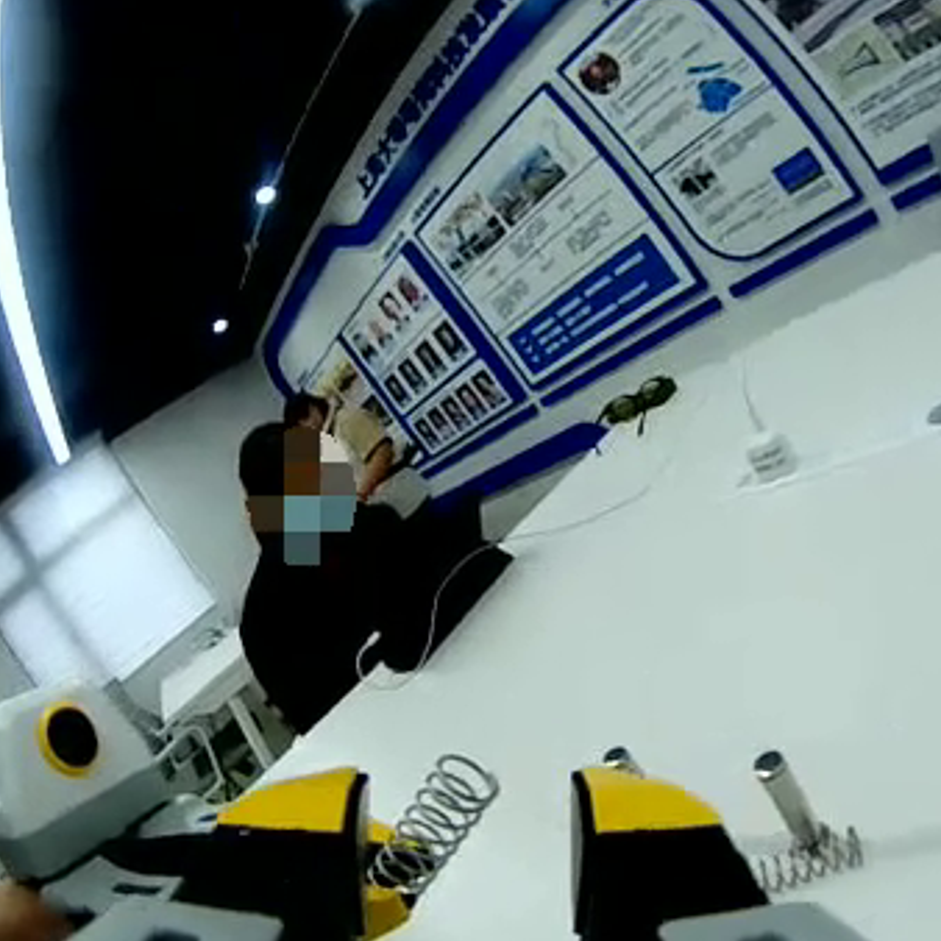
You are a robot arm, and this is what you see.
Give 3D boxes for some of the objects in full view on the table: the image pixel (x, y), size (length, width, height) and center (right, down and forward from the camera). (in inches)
- metal pin: [772, 769], [0.5, 0.2, 2.2], [4.7, 4.8, 6.4] in

